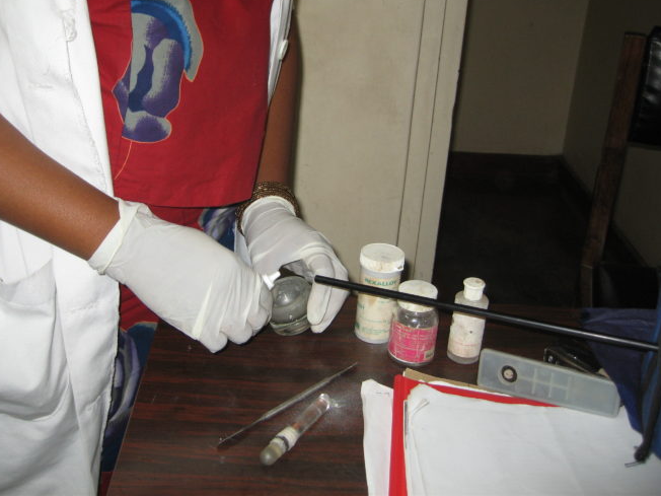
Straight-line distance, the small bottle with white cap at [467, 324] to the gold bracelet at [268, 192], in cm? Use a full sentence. In the real scene, the small bottle with white cap at [467, 324] and the gold bracelet at [268, 192] are separated by 28.6 cm, point to point.
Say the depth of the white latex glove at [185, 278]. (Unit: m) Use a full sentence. From where the picture was taken, the white latex glove at [185, 278] is about 0.665 m away.
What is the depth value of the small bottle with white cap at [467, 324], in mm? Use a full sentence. From the viewpoint of this photo, the small bottle with white cap at [467, 324] is 659 mm away.
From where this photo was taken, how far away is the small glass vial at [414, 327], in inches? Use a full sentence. Looking through the camera, the small glass vial at [414, 327] is about 25.7 in away.
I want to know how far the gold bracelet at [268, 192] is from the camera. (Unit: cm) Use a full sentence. The gold bracelet at [268, 192] sits 84.7 cm from the camera.
